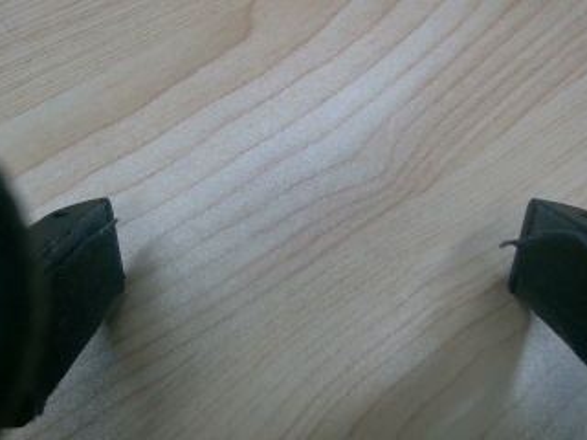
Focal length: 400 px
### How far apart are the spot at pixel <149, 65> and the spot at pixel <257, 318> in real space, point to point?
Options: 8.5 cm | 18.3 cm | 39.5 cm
8.5 cm

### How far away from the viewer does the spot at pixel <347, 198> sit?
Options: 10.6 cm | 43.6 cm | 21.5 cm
10.6 cm

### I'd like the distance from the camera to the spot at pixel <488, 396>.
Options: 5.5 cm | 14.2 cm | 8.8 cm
8.8 cm

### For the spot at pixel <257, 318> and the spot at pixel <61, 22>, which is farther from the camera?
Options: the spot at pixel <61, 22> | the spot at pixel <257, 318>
the spot at pixel <61, 22>

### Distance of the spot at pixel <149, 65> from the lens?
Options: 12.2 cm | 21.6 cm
12.2 cm

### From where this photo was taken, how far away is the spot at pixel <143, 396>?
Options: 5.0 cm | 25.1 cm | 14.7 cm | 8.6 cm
8.6 cm

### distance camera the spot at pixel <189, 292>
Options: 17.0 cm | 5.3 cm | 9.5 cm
9.5 cm

